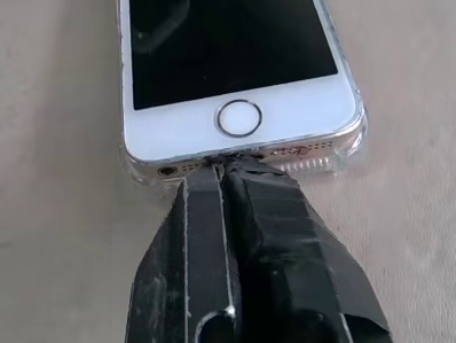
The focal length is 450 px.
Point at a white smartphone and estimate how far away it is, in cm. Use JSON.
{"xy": [235, 67], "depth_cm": 11.5}
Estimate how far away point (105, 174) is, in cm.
11.7
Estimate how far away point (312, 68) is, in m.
0.112
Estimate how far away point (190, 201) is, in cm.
7.3
